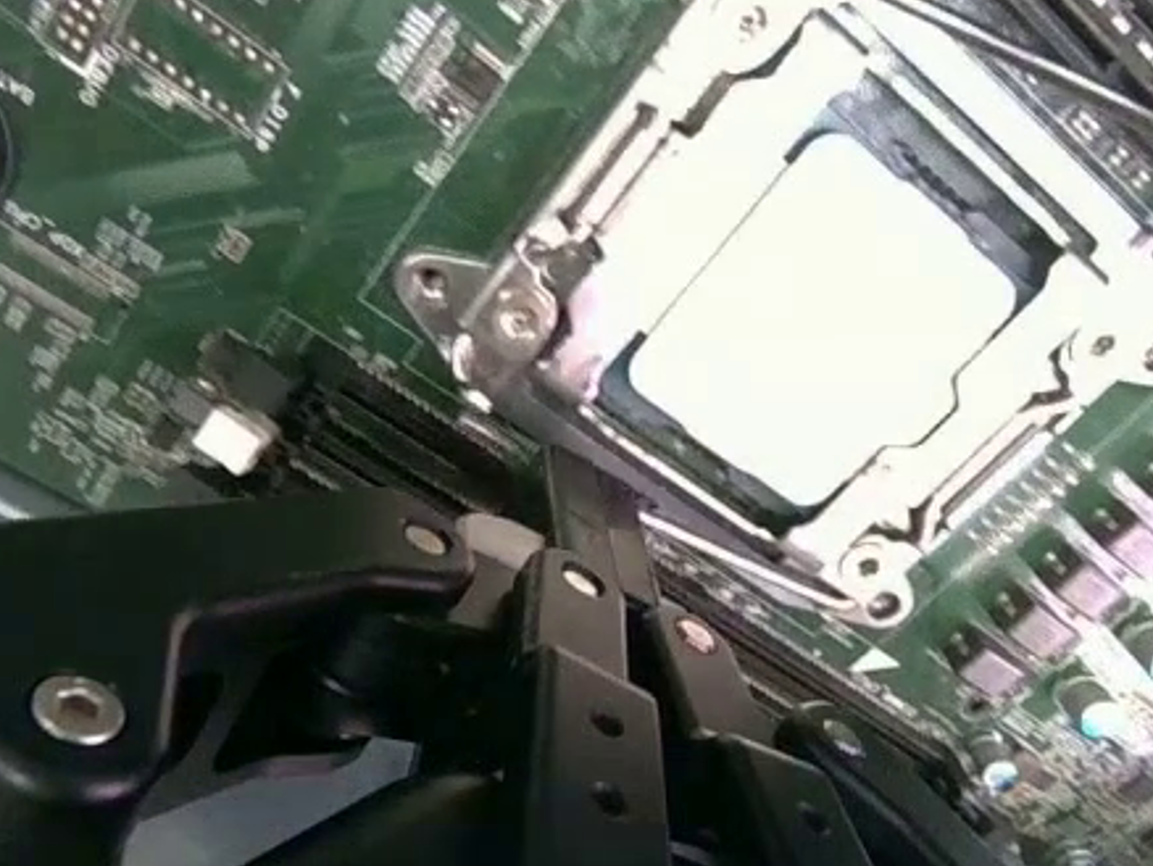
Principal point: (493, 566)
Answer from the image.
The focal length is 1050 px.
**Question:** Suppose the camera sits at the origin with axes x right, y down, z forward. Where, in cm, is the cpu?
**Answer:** 4.6, -3.6, 14.4

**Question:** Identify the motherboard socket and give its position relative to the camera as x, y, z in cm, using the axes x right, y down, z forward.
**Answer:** 0.3, -3.8, 14.5

